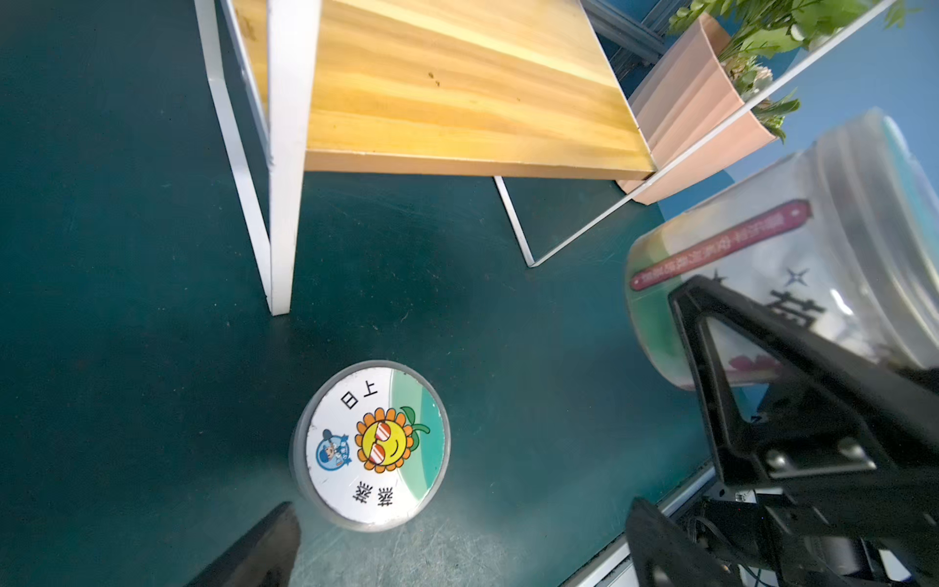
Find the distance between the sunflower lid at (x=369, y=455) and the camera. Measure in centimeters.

16.7 cm.

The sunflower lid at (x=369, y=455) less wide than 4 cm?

No.

